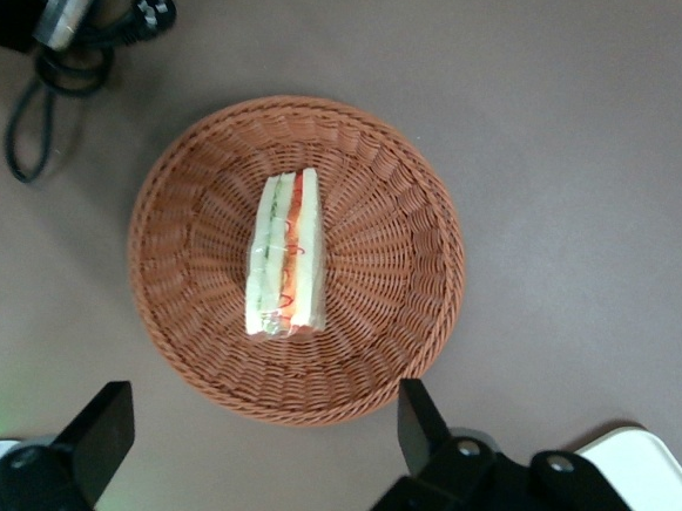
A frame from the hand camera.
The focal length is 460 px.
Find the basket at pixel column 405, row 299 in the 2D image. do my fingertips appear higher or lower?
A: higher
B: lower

B

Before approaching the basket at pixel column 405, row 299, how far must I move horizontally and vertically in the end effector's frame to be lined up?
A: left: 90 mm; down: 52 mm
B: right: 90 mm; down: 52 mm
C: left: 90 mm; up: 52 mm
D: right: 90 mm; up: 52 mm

B

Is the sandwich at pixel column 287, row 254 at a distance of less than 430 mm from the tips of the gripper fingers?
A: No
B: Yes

B

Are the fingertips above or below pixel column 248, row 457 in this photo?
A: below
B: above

B

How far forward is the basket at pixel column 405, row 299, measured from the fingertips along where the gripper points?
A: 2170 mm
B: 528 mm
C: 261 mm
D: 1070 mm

C

